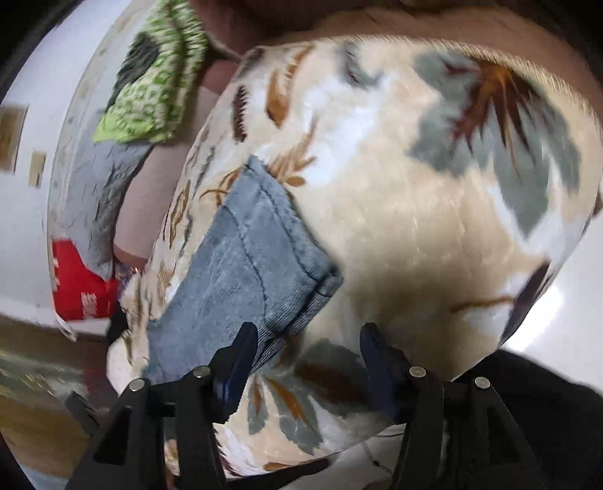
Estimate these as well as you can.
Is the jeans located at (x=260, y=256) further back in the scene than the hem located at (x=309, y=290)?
Yes.
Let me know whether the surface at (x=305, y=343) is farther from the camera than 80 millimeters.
Yes.
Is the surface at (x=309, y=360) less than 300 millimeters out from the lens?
Yes.
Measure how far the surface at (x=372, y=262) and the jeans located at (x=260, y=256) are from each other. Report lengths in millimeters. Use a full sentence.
The surface at (x=372, y=262) and the jeans located at (x=260, y=256) sit about 92 millimeters from each other.
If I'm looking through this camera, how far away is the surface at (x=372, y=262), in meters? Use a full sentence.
The surface at (x=372, y=262) sits 0.135 meters from the camera.
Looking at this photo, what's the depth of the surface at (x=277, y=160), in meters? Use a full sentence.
Looking through the camera, the surface at (x=277, y=160) is about 0.220 meters away.
